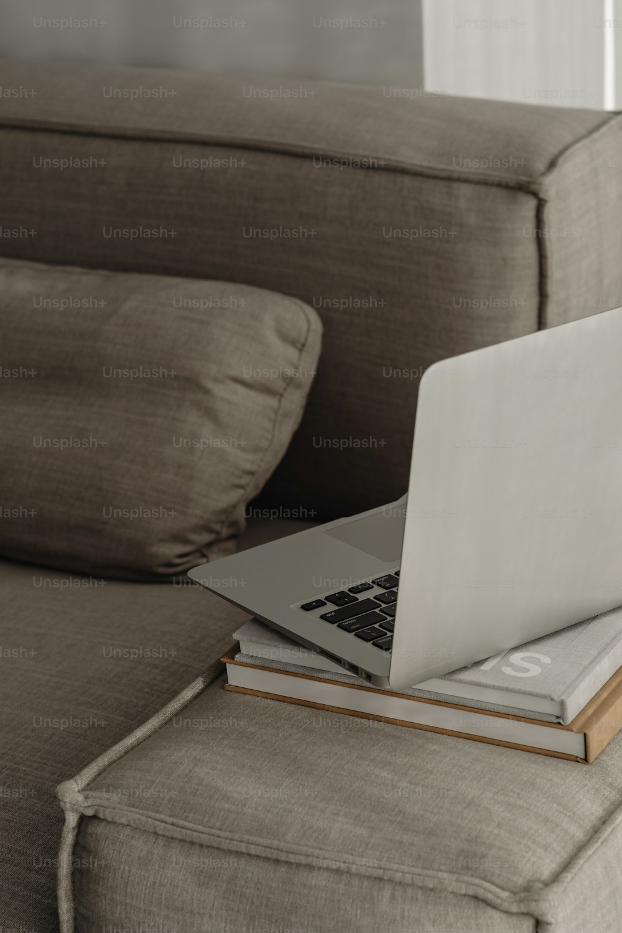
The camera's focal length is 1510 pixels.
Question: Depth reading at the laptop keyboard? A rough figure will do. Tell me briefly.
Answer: Depth: 1.01 meters.

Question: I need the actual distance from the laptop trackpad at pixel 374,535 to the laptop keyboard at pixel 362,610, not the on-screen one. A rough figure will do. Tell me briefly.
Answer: Straight line: 0.14 meters.

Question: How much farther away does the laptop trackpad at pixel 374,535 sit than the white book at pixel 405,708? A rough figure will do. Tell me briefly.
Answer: Just about 0.18 meters.

